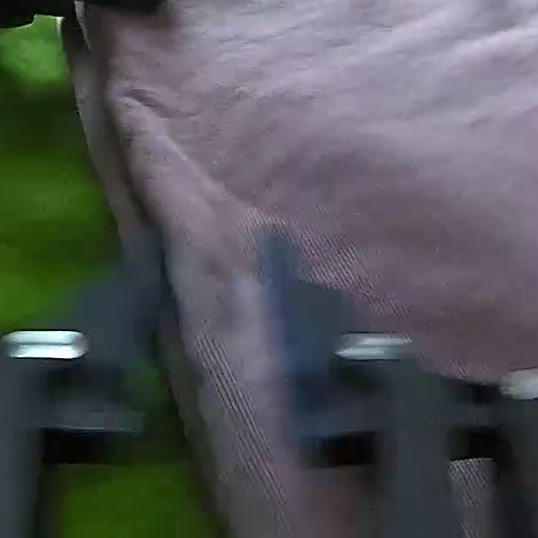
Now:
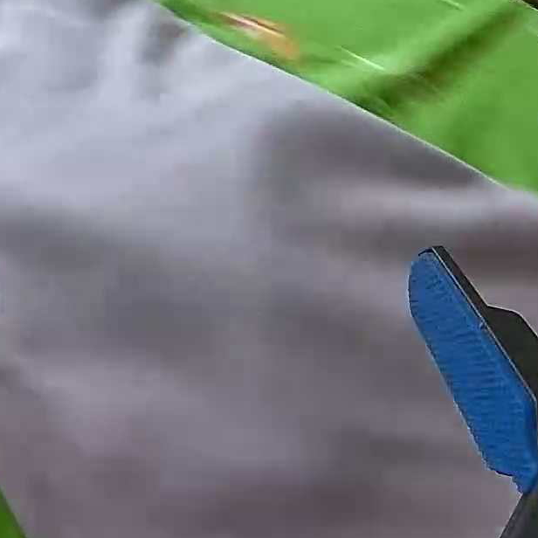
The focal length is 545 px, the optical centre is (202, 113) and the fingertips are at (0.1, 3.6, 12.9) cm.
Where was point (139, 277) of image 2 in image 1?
[483, 263]
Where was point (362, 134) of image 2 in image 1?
out of view
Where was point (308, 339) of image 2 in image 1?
out of view
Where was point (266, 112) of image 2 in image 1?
out of view
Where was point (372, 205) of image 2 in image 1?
out of view
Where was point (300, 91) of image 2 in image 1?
out of view
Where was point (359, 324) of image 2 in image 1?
out of view
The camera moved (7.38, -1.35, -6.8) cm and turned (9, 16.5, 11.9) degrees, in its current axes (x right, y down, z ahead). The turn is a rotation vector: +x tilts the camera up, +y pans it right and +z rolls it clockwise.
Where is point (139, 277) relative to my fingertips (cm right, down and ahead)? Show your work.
In image 1: (483, 263)
Lens distortion: too large to triangulate
Depth ≈ 19.7 cm
Right of the camera ≈ -2.4 cm
Down from the camera ≈ 6.2 cm
Offset = (right, down, depth) - fingertips = (-2.4, 6.2, 19.7) - (0.1, 3.6, 12.9) = (-2.5, 2.6, 6.8) cm
If I closed now, would that point be between the fingertips? no
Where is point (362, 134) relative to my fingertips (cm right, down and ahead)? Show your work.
In image 1: out of view, so can't triangulate
Depth ≈ 24.5 cm
Right of the camera ≈ 7.4 cm
Down from the camera ≈ 1.0 cm
Offset = (right, down, depth) - fingertips = (7.4, 1.0, 24.5) - (0.1, 3.6, 12.9) = (7.3, -2.6, 11.6) cm
If I closed now, would that point be between the fingertips? no
